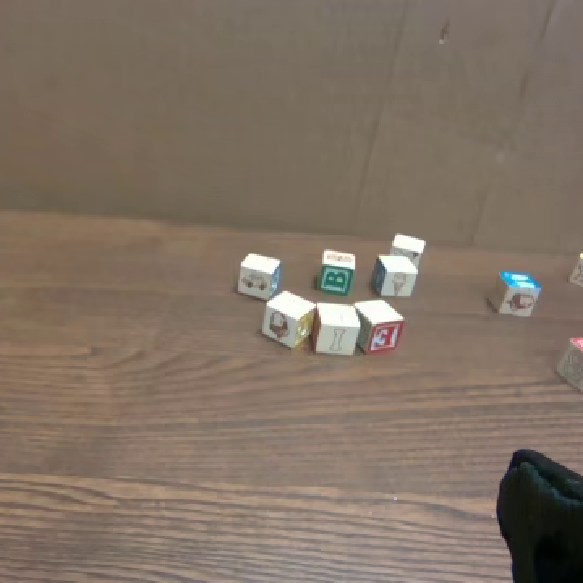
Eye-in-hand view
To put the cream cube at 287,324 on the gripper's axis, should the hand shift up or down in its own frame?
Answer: Down
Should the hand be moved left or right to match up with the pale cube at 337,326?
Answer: Right
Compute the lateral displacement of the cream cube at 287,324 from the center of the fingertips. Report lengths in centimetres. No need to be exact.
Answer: 5 centimeters right
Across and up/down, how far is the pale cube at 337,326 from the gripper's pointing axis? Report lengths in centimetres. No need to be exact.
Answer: 9 centimeters right / 12 centimeters down
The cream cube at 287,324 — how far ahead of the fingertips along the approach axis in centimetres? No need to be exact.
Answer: Around 28 centimeters
